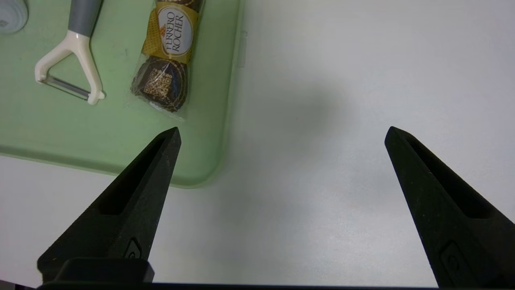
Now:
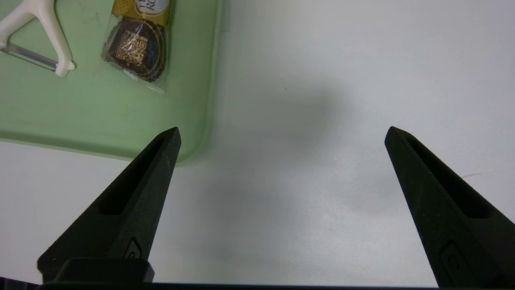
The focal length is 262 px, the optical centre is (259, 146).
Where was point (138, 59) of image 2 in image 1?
[163, 93]
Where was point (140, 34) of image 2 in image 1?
[166, 72]
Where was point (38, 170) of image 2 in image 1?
[67, 189]
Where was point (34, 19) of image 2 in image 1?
[71, 54]
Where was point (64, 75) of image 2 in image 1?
[94, 103]
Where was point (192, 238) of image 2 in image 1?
[207, 256]
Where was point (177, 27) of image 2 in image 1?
[197, 63]
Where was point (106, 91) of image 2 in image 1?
[131, 118]
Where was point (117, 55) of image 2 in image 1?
[145, 90]
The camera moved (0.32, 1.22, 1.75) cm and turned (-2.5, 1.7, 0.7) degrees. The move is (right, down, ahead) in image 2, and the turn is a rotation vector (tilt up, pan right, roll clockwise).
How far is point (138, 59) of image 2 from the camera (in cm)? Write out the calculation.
Same point in image 1: (163, 93)
Lens distortion: small
Corrected for the turn = (163, 93) rotated by (2.5, -1.7, -0.7) degrees = (152, 82)
Parallax in y = 82 − 59 = 23 px
Pixels from centre = 82 − 146 = -64 px
Depth = (focal length × move down − pixels from centre × move ahead) / parallax = (262 × 1.22 − (-64) × 1.75) / 23 = (319.64 − (-112)) / 23 = 431.64 / 23 = 18.8 cm
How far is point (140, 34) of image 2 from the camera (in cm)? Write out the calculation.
Same point in image 1: (166, 72)
Lens distortion: small
Corrected for the turn = (166, 72) rotated by (2.5, -1.7, -0.7) degrees = (155, 60)
Parallax in y = 60 − 34 = 26 px
Pixels from centre = 60 − 146 = -86 px
Depth = (focal length × move down − pixels from centre × move ahead) / parallax = (262 × 1.22 − (-86) × 1.75) / 26 = (319.64 − (-150.5)) / 26 = 470.14 / 26 = 18.1 cm
